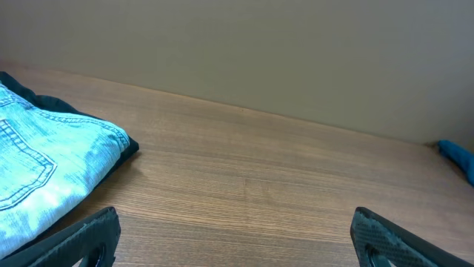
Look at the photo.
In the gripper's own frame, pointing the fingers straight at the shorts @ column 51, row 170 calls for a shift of 19.8 cm to the left and 7.4 cm down.
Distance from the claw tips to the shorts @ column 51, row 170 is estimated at 25.2 cm.
